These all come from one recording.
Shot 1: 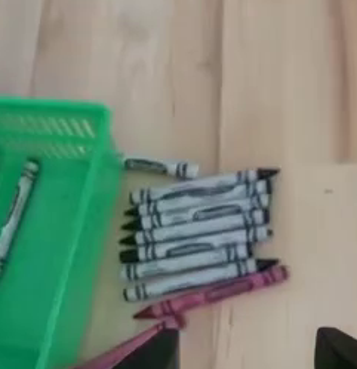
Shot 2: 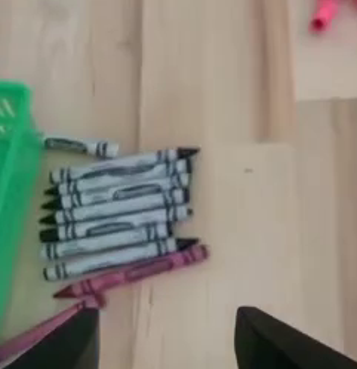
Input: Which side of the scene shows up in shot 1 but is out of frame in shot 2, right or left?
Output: Left
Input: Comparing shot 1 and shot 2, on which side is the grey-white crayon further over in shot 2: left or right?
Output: Left
